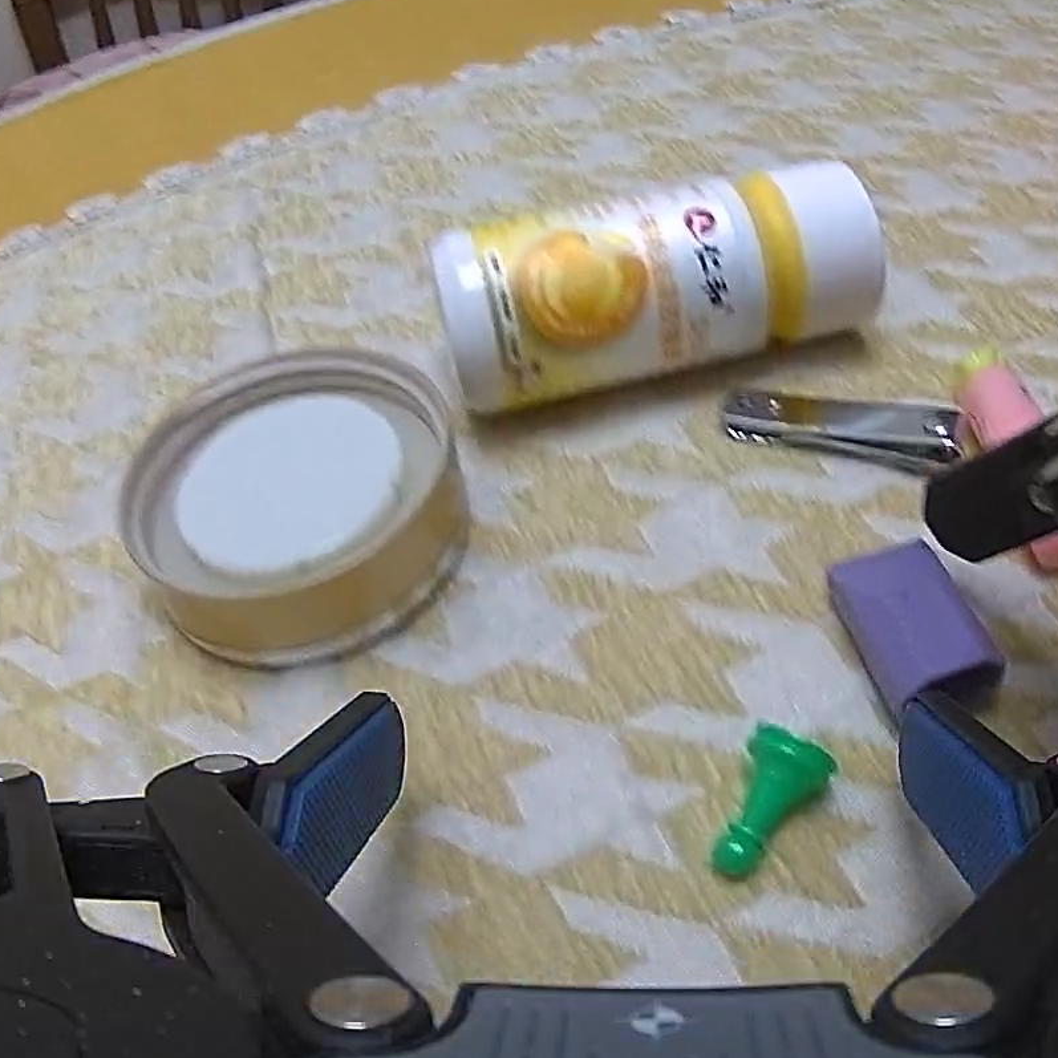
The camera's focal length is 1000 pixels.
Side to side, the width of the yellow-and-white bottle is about 4.3 cm.
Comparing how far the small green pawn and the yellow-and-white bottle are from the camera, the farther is the yellow-and-white bottle.
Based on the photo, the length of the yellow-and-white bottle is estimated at 10.6 cm.
